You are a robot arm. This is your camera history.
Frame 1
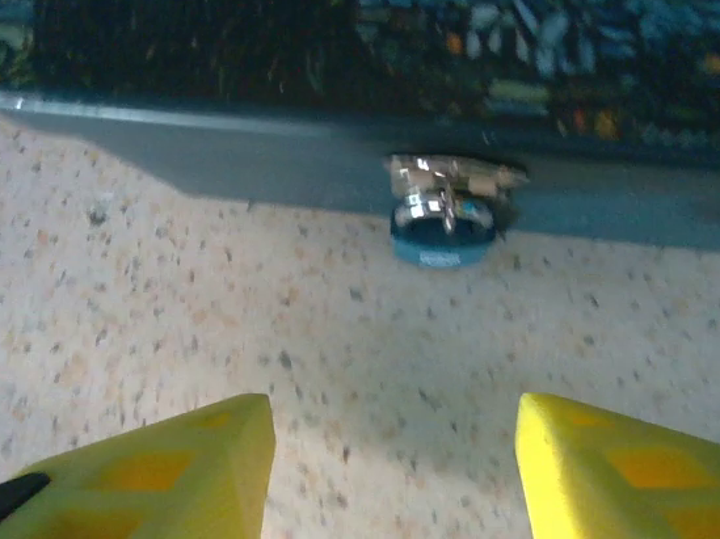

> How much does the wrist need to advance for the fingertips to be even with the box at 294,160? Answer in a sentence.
Ignoring sideways offset, the box at 294,160 is ahead of the fingertips along the gripper's pointing direction by 2.0 cm.
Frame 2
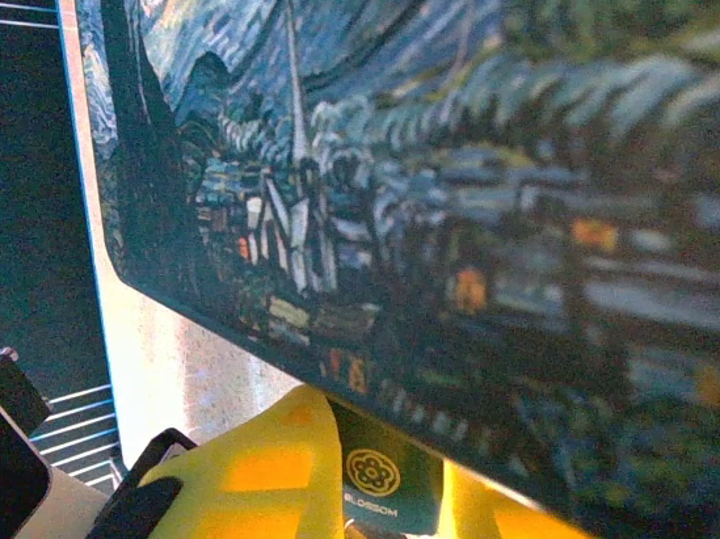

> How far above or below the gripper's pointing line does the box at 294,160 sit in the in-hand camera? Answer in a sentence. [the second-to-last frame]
In the wrist view, the vertical jog that puts the tool tip in line with the box at 294,160 is 4.3 cm up.
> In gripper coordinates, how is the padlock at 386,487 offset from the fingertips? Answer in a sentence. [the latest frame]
The hand-frame displacement from the fingertips to the padlock at 386,487 is 0.1 cm to the left, 0.1 cm down and 1.3 cm back.
